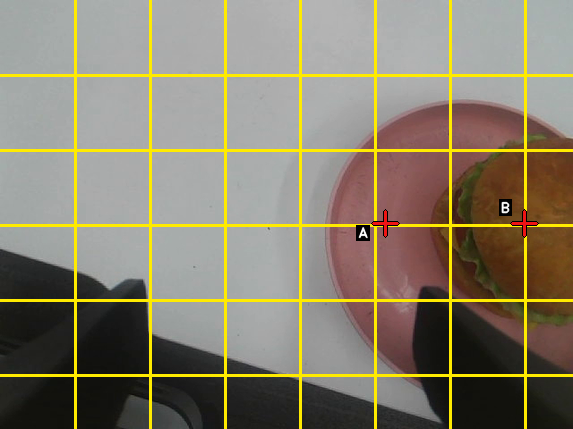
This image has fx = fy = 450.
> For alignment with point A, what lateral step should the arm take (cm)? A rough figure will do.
7 cm right
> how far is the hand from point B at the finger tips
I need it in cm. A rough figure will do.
Around 17 cm
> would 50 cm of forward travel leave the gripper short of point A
Nope
